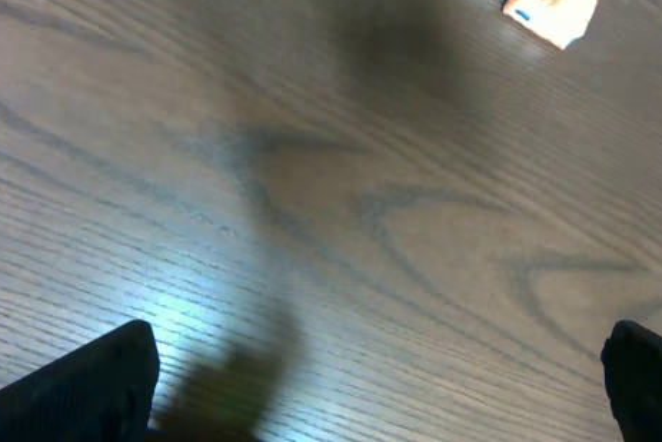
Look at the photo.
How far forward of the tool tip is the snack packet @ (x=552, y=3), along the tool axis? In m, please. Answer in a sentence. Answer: Along where the gripper points, the separation between its tips and the snack packet @ (x=552, y=3) is 0.248 m.
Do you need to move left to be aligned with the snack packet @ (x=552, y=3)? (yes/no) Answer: No.
